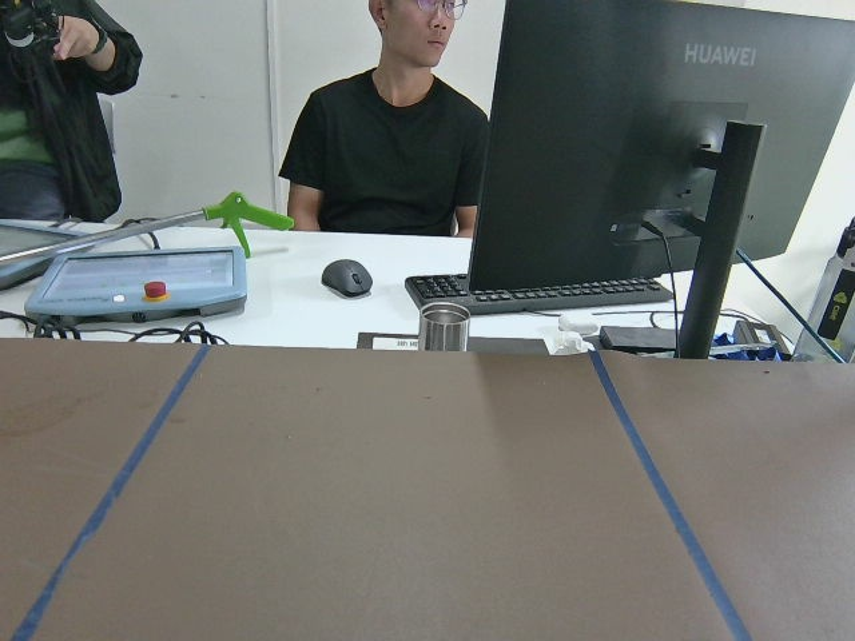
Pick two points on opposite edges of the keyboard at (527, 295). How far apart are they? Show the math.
Physical size ≈ 44.3 cm
Opposite edges: (409, 293), (670, 298)
Size in the image = √((670 - 409)² + (298 - 293)²) = 261 px
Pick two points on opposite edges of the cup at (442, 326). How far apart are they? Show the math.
Physical size ≈ 5.3 cm
Opposite edges: (420, 326), (468, 326)
Size in the image = 468 - 420 = 48 px
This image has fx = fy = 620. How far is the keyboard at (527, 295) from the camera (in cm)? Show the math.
Depth = focal length × physical size / size in the image = 620 × 44.3 / 261 = 105.2 cm
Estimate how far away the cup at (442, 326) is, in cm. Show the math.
Depth = focal length × physical size / size in the image = 620 × 5.3 / 48 = 68.5 cm
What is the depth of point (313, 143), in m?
1.454
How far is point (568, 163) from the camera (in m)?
0.664
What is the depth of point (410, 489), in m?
0.450
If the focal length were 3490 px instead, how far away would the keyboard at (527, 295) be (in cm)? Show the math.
Depth = focal length × physical size / size in the image = 3490 × 44.3 / 261 = 592.4 cm
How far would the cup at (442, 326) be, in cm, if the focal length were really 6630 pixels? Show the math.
Depth = focal length × physical size / size in the image = 6630 × 5.3 / 48 = 732.1 cm
